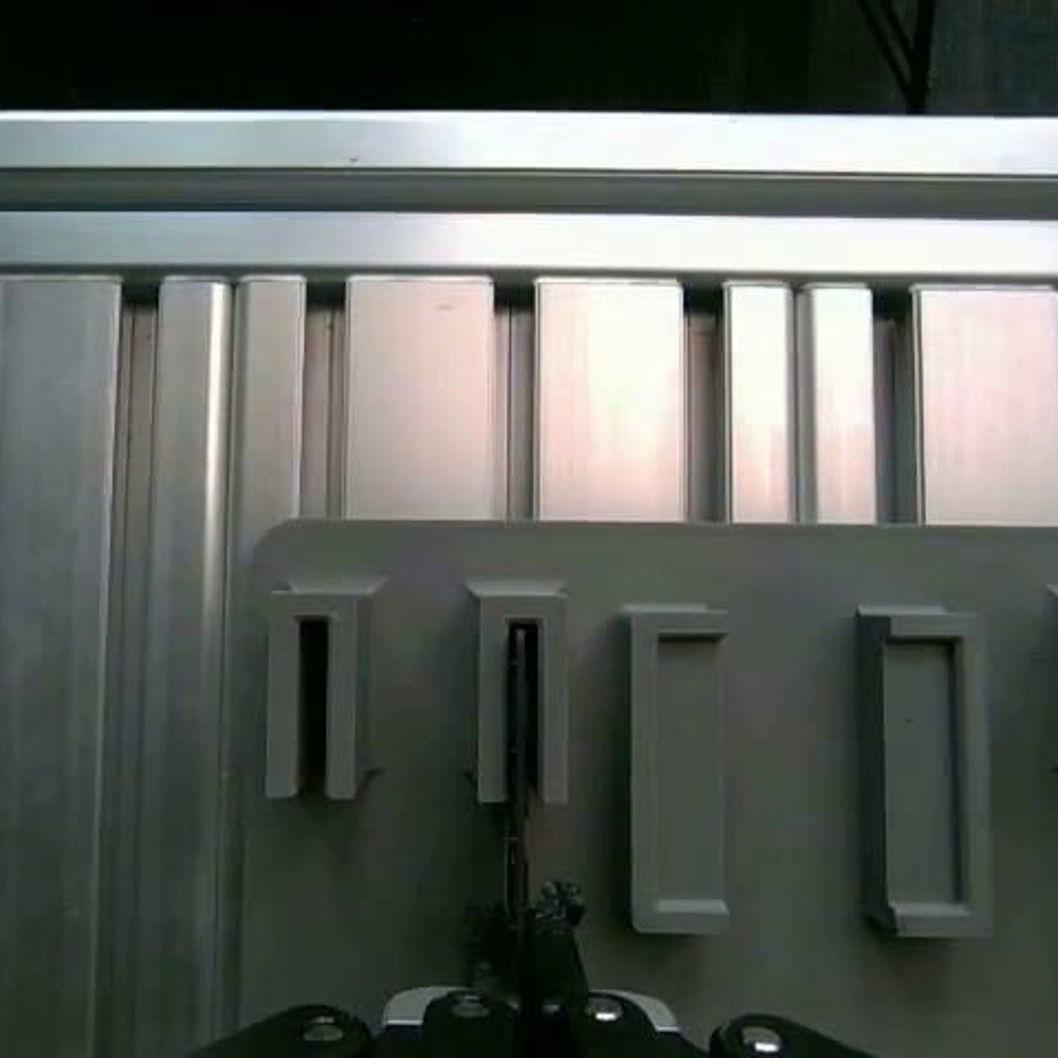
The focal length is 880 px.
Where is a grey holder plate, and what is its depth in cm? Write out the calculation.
Position in the image: (814, 816)
Opposite edges: (679, 1012), (684, 527)
Size in pixels = √((684 − 679)² + (1012 − 527)²) = 485 px
Real size ≈ 9.4 cm
Depth = focal length × real size / size in pixels = 880 × 9.4 / 485 = 17.1 cm
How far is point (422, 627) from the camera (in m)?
0.172
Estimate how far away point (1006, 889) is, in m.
0.169
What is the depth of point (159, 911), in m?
0.175
